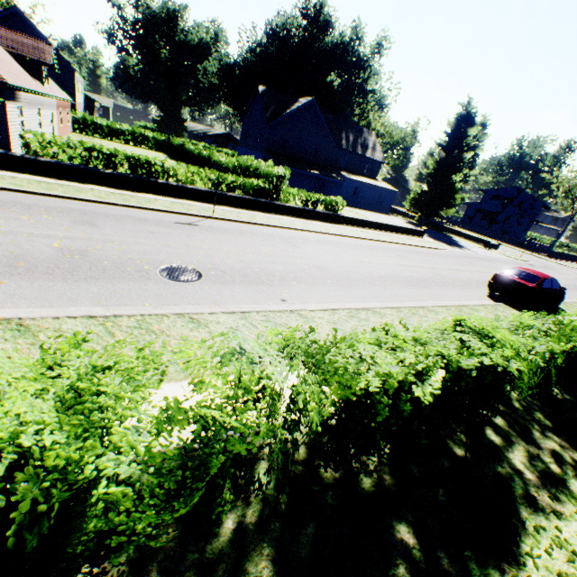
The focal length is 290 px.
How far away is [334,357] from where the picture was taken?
3264mm

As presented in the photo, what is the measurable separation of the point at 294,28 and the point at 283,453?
218 feet

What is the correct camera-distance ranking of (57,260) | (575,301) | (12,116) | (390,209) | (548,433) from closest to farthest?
(548,433), (57,260), (12,116), (575,301), (390,209)

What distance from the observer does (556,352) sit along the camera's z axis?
18.2 ft

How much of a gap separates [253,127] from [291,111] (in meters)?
6.61

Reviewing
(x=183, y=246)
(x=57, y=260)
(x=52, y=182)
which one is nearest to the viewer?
(x=57, y=260)

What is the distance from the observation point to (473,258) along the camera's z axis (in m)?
24.5

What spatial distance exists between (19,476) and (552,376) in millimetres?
8959

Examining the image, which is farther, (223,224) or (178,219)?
(223,224)

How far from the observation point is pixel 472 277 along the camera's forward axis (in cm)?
1739

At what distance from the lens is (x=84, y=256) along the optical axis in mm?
7469

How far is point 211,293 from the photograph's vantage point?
7418 mm

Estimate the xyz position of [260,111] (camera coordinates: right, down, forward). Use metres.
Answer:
(-3.75, -23.39, 38.09)

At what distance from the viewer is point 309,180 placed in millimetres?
41781

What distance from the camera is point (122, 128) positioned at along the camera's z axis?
38562mm

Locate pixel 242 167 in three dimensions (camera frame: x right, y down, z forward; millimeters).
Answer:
(-3674, -9785, 23281)

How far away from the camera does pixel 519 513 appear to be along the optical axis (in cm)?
396

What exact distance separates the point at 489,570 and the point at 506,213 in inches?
2509

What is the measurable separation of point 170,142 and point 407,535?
160 ft

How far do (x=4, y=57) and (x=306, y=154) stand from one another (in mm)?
29872

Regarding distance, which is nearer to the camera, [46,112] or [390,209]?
[46,112]

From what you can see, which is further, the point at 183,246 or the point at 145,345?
the point at 183,246

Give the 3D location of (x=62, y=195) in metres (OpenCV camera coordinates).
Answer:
(-8.91, -3.68, 11.38)
